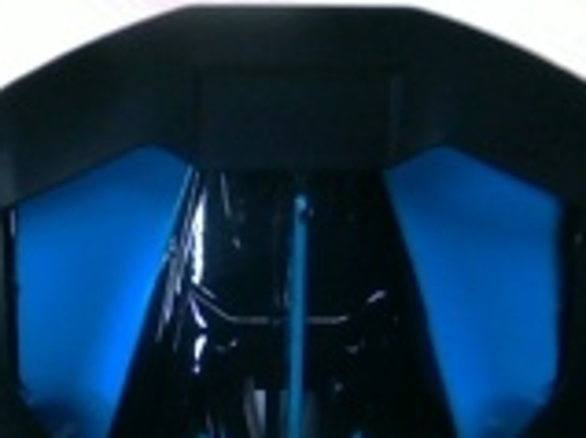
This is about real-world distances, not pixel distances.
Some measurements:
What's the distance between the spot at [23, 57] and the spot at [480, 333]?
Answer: around 279 mm
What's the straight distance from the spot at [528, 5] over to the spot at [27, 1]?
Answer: around 202 mm
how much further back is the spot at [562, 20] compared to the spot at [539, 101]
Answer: around 261 mm
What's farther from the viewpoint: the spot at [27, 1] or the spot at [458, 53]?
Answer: the spot at [27, 1]
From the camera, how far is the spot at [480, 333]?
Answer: around 73 mm
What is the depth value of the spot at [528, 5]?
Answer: around 330 mm
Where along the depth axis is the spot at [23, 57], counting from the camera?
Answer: around 312 mm
